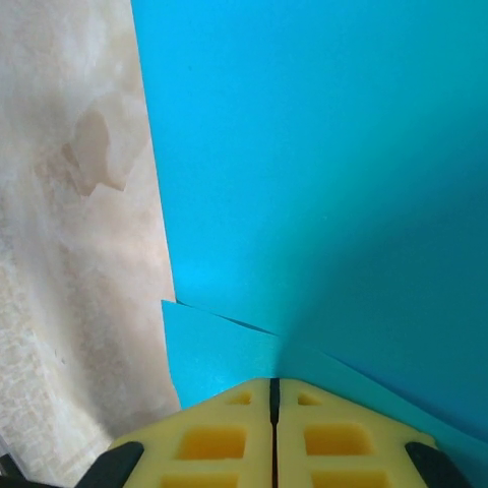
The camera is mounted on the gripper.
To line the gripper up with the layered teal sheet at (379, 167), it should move 2cm right and 6cm up.
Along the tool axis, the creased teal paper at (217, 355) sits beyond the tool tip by 2cm.
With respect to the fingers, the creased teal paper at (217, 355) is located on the left.
